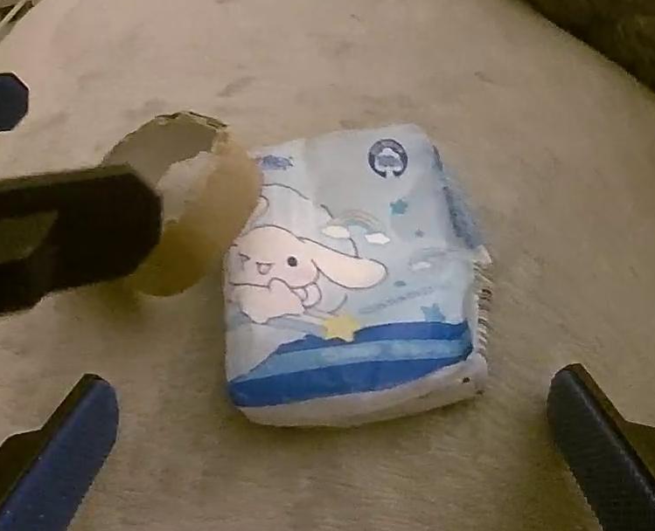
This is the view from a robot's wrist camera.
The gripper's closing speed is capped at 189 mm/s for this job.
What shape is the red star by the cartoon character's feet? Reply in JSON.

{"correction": "the star is yellow, not red", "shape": "five-pointed star"}

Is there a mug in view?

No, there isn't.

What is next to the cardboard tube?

A pack with a white cartoon character on it is next to the cardboard tube.

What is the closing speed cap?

189 mm/s

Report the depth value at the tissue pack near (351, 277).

Roughly 0.118 m from the viewpoint.

